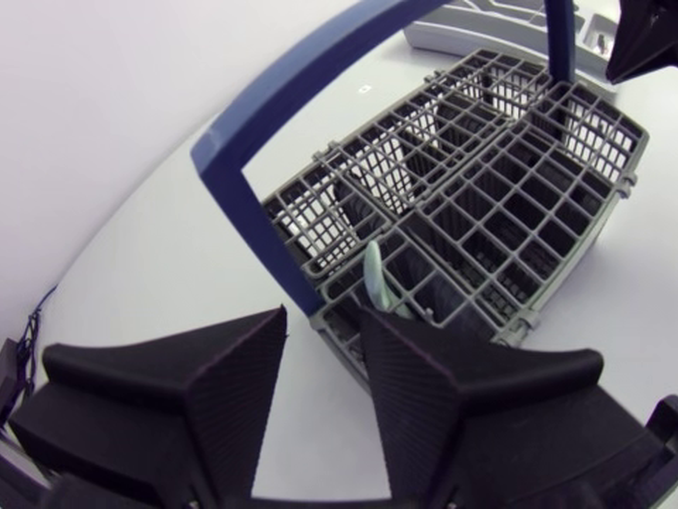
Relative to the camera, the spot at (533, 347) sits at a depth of 0.198m.
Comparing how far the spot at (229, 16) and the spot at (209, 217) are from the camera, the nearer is the spot at (209, 217).
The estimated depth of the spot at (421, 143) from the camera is 0.181m.
